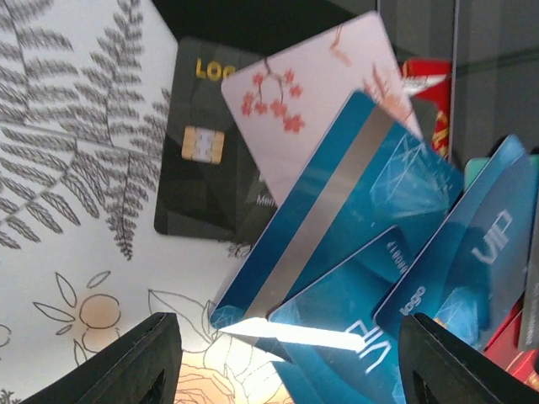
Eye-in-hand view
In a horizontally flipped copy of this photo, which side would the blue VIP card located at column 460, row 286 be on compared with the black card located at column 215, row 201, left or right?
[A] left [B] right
A
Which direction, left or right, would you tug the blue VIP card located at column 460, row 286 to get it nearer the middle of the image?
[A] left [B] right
A
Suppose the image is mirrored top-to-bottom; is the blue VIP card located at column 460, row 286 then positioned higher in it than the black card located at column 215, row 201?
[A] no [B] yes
B
